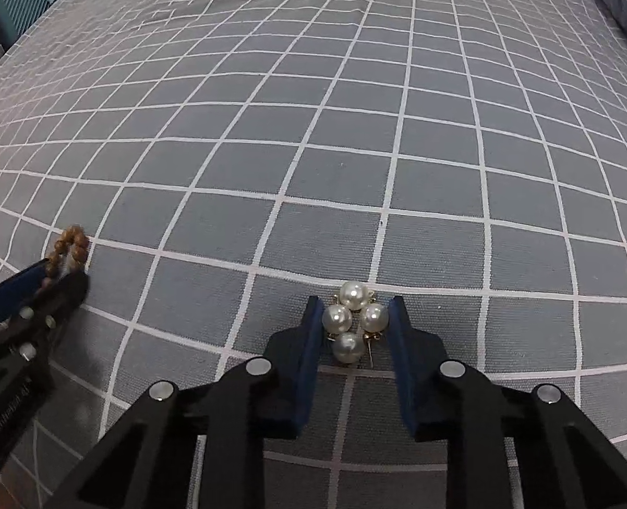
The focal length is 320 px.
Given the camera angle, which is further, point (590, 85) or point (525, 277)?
point (590, 85)

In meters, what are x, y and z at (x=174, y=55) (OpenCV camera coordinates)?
(-0.139, -0.181, 0.240)

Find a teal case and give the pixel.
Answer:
[27,1]

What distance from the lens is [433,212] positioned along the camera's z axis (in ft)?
0.46

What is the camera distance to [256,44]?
23.3cm

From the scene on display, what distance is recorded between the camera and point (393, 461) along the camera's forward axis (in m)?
0.10

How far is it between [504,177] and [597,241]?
0.07 m

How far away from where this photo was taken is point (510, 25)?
0.835 ft

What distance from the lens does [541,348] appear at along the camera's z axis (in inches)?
4.18

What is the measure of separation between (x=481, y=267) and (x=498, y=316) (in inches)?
0.92

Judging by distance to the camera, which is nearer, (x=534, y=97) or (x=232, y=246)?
(x=232, y=246)

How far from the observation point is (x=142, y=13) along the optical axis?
327mm

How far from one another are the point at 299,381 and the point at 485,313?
0.08 meters

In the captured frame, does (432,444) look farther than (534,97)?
No

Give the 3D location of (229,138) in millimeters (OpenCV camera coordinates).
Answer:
(-50, -66, 174)

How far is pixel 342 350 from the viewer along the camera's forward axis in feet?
0.37

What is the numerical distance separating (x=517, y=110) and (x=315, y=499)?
10.08 inches

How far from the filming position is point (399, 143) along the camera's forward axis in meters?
0.16
